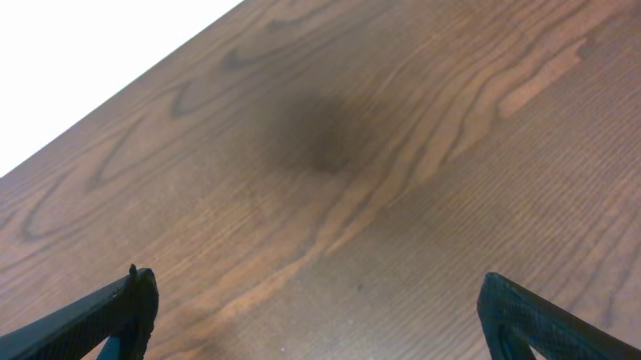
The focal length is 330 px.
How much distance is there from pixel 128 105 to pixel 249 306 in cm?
31.4

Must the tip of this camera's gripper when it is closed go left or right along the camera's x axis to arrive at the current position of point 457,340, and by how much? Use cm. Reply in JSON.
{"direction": "right", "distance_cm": 11.8}

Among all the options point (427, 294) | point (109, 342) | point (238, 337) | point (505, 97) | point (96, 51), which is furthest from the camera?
point (96, 51)

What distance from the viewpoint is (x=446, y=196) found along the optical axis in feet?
1.023

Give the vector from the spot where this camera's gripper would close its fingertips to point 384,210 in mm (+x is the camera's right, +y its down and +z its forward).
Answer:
(66, -3, 225)

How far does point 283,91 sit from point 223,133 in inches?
3.45

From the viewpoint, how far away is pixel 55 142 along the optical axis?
1.438 feet

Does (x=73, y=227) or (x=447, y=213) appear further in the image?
(x=73, y=227)

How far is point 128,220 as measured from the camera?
0.377 metres

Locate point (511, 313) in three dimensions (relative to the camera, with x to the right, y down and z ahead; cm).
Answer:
(4.7, 3.3, 7.8)

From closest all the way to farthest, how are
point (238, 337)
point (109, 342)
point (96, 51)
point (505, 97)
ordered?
1. point (109, 342)
2. point (238, 337)
3. point (505, 97)
4. point (96, 51)

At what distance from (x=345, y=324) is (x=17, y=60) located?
43.5 centimetres

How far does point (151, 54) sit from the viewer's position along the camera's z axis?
0.430 meters

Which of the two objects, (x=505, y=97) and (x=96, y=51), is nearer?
(x=505, y=97)

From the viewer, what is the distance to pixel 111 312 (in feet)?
0.248

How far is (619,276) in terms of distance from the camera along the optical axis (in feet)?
0.862

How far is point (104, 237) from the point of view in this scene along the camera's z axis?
0.376 meters

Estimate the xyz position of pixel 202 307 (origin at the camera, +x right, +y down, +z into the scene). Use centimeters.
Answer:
(-11.6, 13.0, 32.6)

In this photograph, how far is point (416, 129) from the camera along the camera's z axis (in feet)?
1.115

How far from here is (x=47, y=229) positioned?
0.396m

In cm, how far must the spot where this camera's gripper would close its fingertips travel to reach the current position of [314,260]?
22.8

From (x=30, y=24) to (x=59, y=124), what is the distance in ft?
0.457

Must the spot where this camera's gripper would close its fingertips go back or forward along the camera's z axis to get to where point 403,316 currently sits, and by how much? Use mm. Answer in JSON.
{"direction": "forward", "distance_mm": 191}

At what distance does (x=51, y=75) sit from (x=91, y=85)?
0.140ft

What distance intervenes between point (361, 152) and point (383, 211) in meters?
0.067

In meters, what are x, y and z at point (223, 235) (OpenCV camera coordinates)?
(-0.100, 0.061, 0.346)
